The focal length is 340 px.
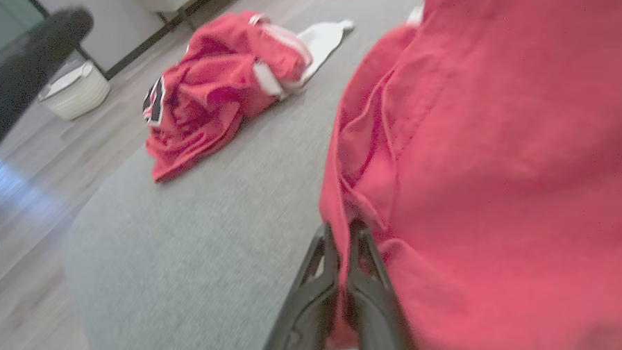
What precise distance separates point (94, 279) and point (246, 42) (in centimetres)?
26.0

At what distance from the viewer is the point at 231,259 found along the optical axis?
237mm

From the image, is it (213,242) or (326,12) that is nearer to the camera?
(213,242)

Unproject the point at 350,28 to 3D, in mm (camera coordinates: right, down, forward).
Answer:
(43, -158, 385)

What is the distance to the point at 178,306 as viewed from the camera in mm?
240

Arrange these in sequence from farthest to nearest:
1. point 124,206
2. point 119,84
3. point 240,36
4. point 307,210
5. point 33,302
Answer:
point 119,84 → point 33,302 → point 124,206 → point 240,36 → point 307,210

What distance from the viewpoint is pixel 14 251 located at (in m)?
1.255

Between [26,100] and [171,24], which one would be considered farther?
[171,24]

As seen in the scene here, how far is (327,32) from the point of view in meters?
0.383

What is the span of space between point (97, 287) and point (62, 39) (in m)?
0.245

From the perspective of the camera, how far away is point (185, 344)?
218 mm

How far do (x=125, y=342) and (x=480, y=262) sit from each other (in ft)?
0.857

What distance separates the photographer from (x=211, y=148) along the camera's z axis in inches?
13.02

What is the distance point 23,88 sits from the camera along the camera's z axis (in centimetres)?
14.5

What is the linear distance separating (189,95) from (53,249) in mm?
1133

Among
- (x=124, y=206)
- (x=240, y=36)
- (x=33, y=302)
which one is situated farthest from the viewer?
(x=33, y=302)

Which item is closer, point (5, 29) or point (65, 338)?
point (65, 338)

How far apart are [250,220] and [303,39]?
0.751 ft

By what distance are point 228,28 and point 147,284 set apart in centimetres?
23.3

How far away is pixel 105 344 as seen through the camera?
271 millimetres

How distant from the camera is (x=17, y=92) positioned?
14.3cm

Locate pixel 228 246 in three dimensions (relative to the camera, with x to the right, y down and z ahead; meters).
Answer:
(-0.059, 0.052, 0.246)

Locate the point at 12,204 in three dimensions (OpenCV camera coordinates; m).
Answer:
(-1.291, 0.129, 1.533)
